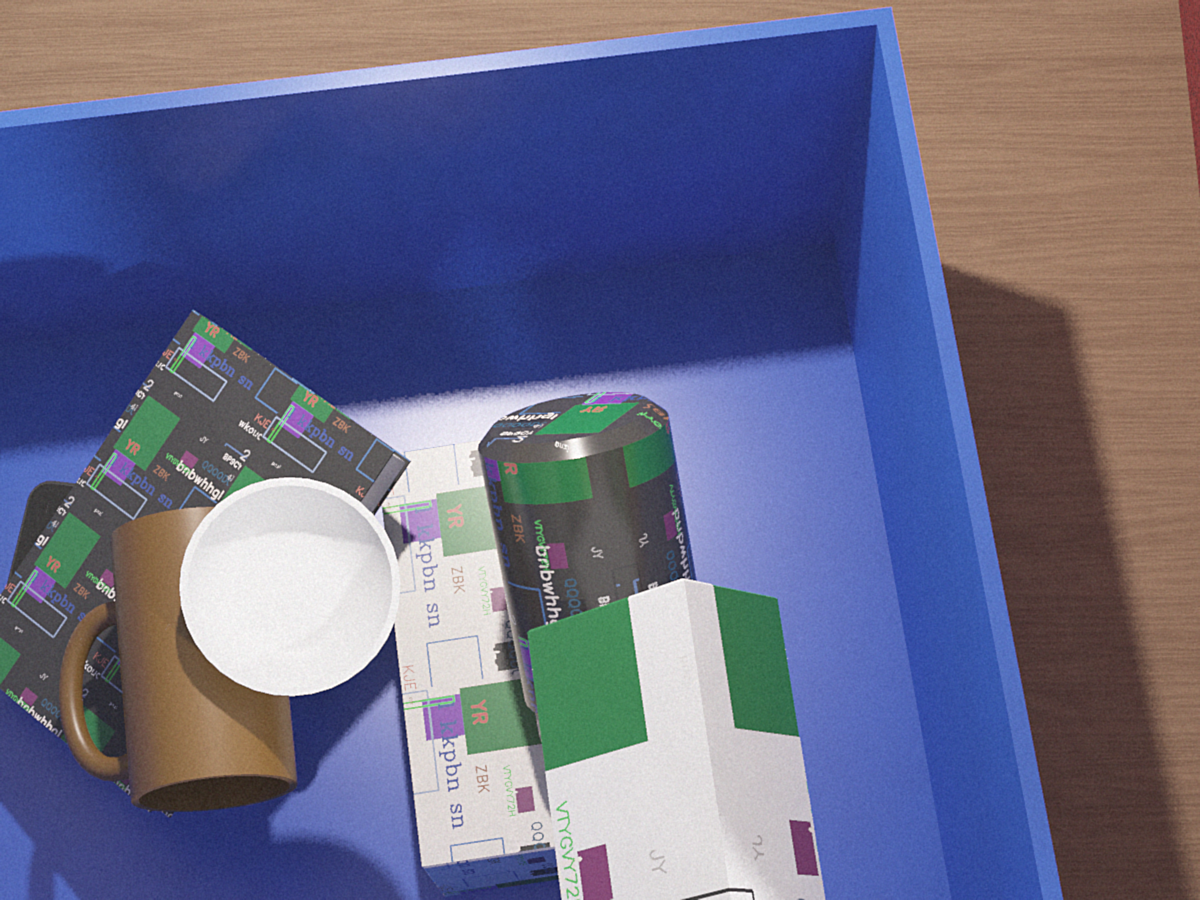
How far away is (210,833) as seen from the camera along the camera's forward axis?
1.256 m

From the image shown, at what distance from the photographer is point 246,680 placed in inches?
43.52

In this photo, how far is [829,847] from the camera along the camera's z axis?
125.5 centimetres

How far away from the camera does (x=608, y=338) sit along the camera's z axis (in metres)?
1.340

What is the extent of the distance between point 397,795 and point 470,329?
0.752 ft

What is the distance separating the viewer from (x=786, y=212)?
1317mm

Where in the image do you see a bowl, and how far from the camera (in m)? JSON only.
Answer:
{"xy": [290, 586], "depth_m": 1.133}

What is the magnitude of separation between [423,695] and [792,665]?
181 millimetres

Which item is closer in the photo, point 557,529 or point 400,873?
point 557,529

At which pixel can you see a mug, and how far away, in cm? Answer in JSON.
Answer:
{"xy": [173, 689], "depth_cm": 111.7}

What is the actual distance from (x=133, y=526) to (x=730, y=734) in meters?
0.275

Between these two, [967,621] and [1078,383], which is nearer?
[967,621]

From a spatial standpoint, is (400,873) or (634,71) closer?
(634,71)

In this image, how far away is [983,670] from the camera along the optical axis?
1093 mm

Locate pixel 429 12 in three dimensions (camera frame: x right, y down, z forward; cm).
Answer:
(-8.5, -21.9, 140.4)

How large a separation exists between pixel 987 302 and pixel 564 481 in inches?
12.90

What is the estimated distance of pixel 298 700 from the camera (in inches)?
50.30

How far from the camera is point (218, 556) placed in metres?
1.127

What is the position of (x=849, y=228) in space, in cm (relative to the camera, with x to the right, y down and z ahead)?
(11.6, -10.3, 130.2)
